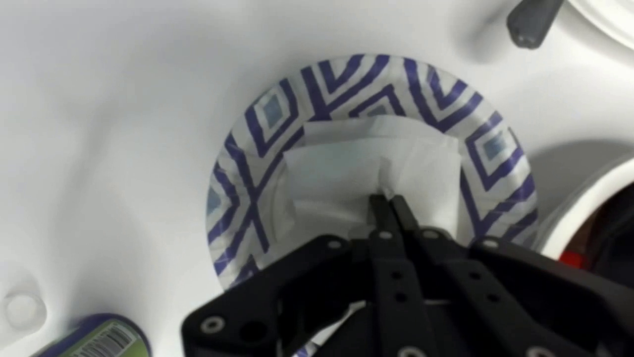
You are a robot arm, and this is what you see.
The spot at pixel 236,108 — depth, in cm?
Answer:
19.9 cm
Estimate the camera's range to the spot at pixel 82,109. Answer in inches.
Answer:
7.9 in
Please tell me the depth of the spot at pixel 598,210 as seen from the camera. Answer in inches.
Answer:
5.7 in
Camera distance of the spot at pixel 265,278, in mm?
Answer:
103 mm
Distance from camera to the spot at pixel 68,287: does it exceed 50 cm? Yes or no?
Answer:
no
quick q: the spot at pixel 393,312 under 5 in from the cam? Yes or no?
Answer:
yes
